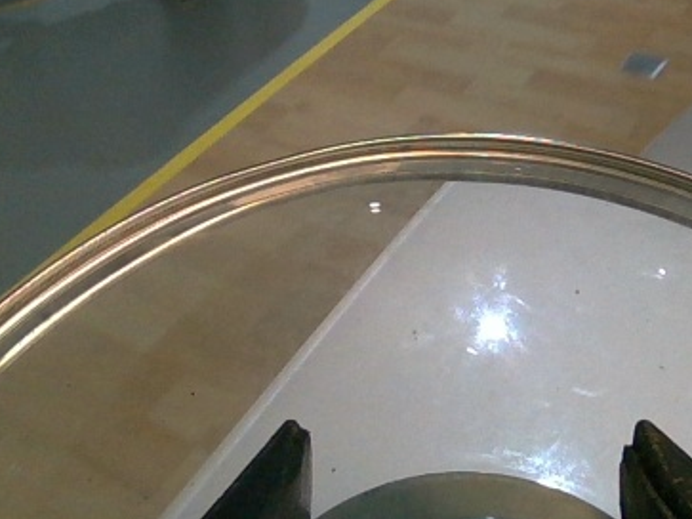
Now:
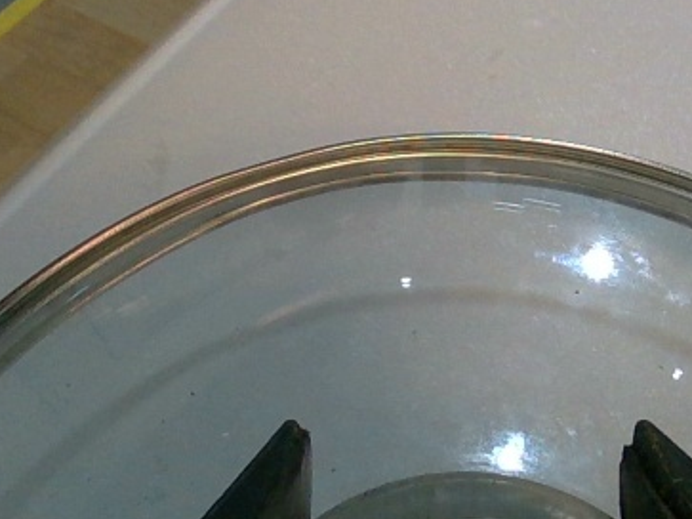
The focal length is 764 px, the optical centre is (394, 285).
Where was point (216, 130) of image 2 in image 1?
out of view
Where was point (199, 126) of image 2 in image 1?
out of view
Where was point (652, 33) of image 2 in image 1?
hidden
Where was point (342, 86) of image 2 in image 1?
out of view
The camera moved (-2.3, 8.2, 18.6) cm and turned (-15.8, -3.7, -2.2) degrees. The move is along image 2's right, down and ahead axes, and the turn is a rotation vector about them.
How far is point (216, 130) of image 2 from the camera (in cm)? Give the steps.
Same point in image 1: out of view, so can't triangulate
Estimated depth ≈ 21.8 cm
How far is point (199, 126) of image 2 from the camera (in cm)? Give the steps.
Same point in image 1: out of view, so can't triangulate
Estimated depth ≈ 22.0 cm
